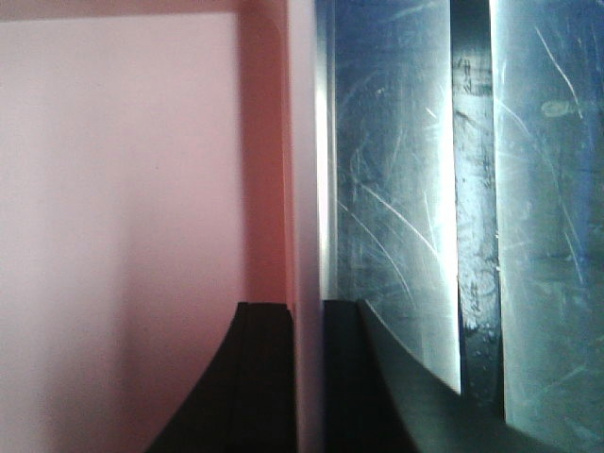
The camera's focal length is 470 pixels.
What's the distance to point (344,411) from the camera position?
About 7.8 cm from the camera.

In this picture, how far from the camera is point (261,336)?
The depth is 9.2 cm.

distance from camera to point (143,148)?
Roughly 17.7 cm.

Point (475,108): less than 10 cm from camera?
No.

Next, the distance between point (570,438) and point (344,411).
Around 14.6 cm, point to point.

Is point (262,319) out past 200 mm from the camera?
No.

